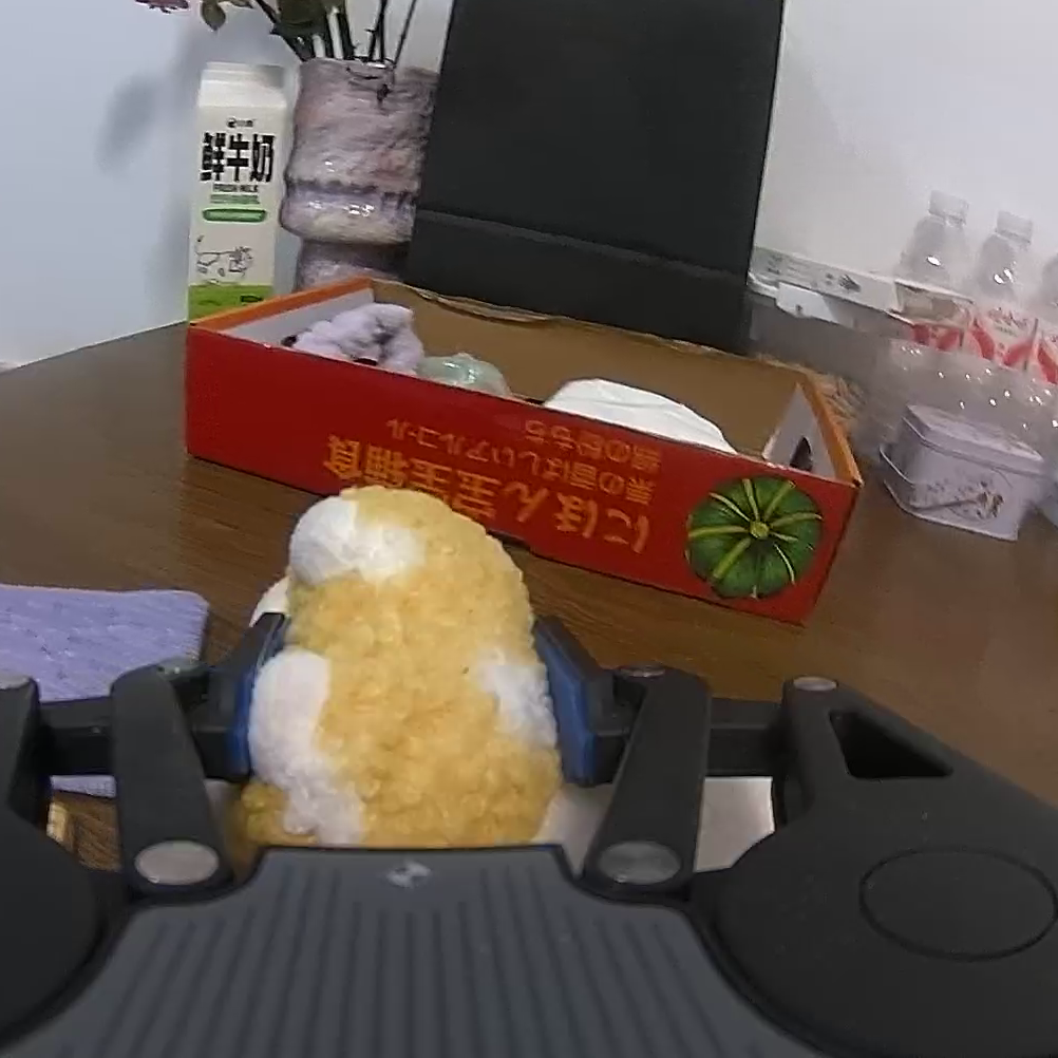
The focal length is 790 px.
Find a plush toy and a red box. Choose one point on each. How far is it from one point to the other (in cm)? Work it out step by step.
Plush toy: at (400, 712), depth ≈ 10.2 cm
Red box: at (747, 526), depth ≈ 31.1 cm
Difference across the image ≈ 14.3 cm
Depth difference = 31.1 - 10.2 = 20.9 cm
Distance = sqrt(difference across the image^2 + depth difference^2) = sqrt(14.3^2 + 20.9^2) = 25.3 cm
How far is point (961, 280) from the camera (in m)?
0.505
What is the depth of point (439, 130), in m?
0.563
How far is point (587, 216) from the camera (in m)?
0.534
